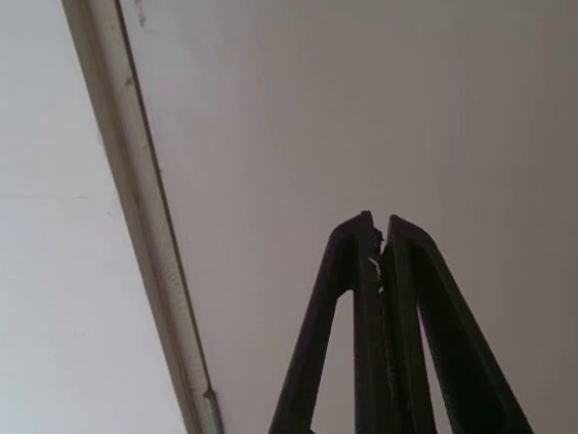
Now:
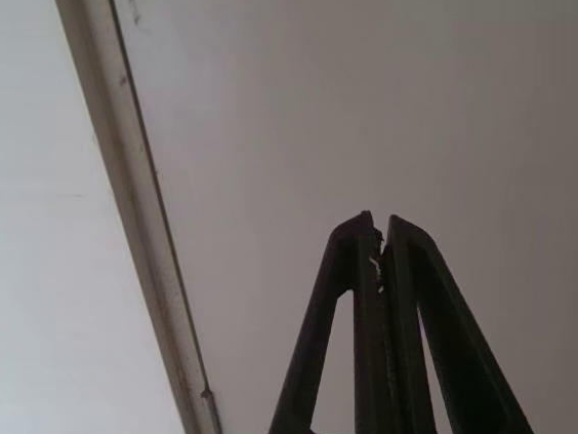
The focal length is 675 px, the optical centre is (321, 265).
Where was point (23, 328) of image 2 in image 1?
[26, 328]
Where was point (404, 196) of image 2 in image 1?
[403, 196]
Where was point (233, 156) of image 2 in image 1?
[236, 157]
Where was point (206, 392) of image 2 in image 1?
[209, 392]
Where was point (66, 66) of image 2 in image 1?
[71, 66]
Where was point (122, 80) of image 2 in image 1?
[127, 81]
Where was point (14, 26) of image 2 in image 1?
[20, 26]
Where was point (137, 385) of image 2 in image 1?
[140, 385]
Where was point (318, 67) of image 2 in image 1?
[321, 68]
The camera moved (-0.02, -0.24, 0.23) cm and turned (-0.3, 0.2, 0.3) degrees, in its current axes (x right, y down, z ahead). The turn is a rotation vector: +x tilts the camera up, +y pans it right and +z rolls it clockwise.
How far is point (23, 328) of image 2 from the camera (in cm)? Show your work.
Same point in image 1: (26, 328)
Lens distortion: small
Corrected for the turn = (26, 328) rotated by (0.3, -0.2, -0.3) degrees = (24, 326)
Disparity in y = 326 - 328 = -2 px, too small to triangulate
Estimated depth ≈ 75.9 cm
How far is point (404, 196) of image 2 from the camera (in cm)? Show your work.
Same point in image 1: (403, 196)
Lens distortion: small
Corrected for the turn = (403, 196) rotated by (0.3, -0.2, -0.3) degrees = (400, 192)
Disparity in x = 400 - 404 = -4 px, too small to triangulate
Estimated depth ≈ 64.8 cm
